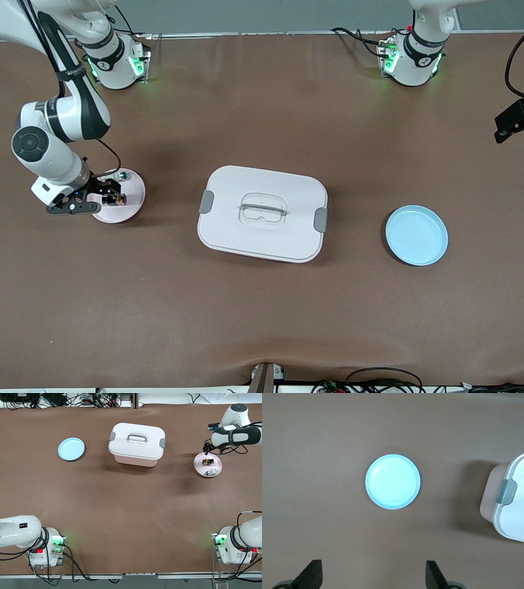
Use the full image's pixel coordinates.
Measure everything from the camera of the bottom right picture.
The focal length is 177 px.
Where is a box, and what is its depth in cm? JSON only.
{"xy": [511, 502], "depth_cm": 45.7}
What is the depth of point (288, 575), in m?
0.687
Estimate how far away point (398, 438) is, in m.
0.594
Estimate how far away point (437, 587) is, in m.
0.116
